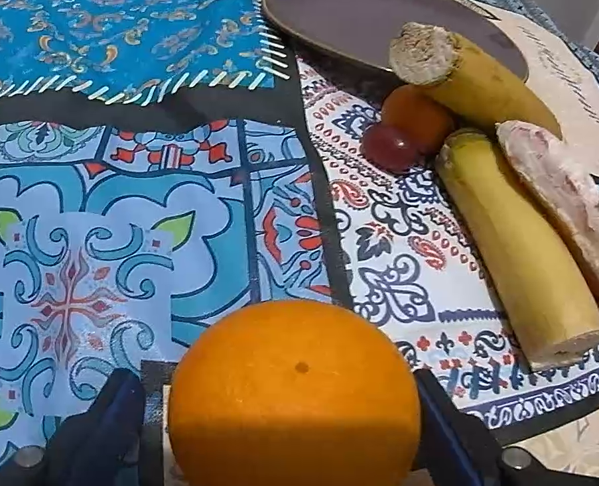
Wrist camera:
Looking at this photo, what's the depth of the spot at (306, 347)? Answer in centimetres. 8.7 cm
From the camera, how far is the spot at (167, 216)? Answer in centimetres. 15.1 cm
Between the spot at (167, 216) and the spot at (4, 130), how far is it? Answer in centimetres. 10.5 cm
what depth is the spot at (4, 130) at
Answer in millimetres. 157 mm
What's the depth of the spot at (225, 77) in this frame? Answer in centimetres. 20.1 cm
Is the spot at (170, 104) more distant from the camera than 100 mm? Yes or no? Yes
